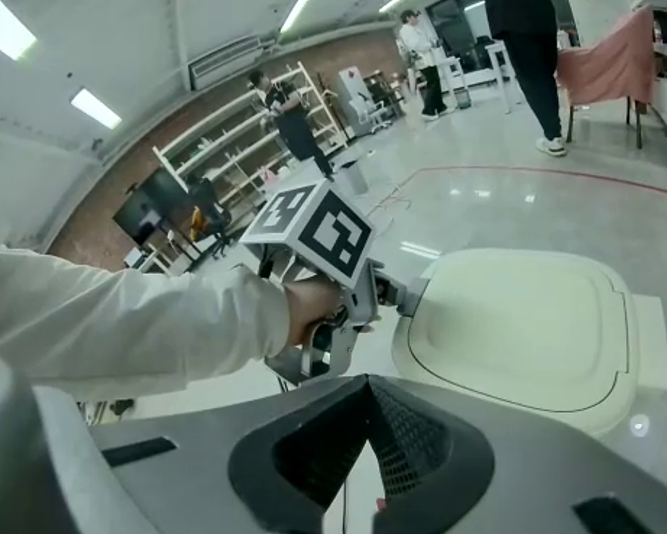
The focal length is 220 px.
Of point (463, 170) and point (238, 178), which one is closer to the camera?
point (463, 170)

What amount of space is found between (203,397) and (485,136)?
8.814 feet

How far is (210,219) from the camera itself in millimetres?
2741

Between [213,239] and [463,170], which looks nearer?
[463,170]

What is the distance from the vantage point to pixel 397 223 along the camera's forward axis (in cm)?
115.1

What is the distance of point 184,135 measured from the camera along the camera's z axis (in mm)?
2866

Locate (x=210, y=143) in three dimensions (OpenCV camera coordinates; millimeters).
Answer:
(-2105, -2031, 3274)

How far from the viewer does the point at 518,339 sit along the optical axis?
6.70 inches

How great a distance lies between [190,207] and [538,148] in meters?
4.448

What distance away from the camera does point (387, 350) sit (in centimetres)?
65.3

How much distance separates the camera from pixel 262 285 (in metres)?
0.155

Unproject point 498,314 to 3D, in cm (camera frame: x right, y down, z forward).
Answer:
(18.3, 5.4, 20.0)

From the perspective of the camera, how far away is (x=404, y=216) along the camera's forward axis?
116.3 centimetres

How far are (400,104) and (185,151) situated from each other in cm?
437.0

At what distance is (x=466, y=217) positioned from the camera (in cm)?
87.6

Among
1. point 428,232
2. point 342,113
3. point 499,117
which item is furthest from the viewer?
point 342,113

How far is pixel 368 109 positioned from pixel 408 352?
4.804 metres

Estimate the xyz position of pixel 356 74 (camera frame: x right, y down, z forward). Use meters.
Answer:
(0.322, -3.940, 3.667)

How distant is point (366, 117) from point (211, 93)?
289.7 cm

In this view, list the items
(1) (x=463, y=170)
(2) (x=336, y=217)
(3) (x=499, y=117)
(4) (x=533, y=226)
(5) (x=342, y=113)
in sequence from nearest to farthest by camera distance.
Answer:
(2) (x=336, y=217)
(4) (x=533, y=226)
(1) (x=463, y=170)
(3) (x=499, y=117)
(5) (x=342, y=113)

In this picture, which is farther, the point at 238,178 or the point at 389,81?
the point at 389,81

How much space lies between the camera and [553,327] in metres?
0.151

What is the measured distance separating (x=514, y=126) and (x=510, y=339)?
2127 millimetres
